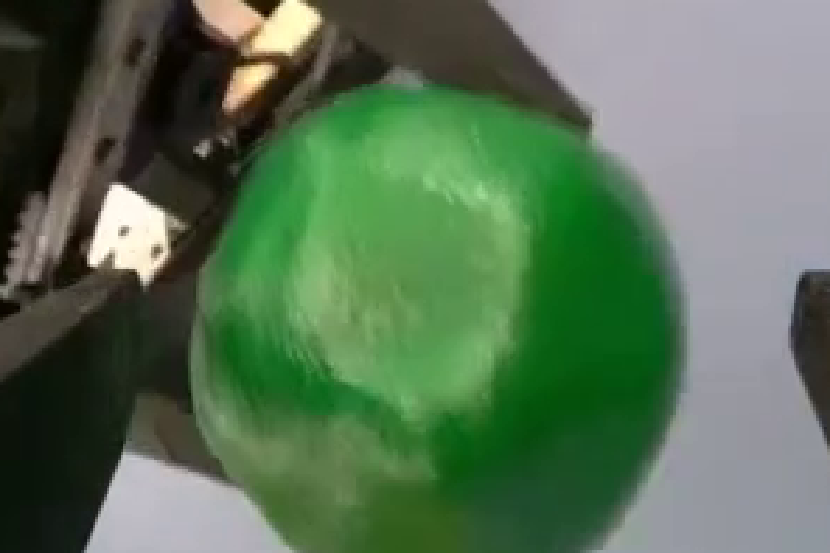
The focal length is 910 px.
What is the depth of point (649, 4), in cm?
37.9
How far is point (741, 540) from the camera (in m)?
0.238
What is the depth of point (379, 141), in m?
0.104
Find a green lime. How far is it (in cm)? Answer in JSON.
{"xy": [438, 341], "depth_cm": 9.4}
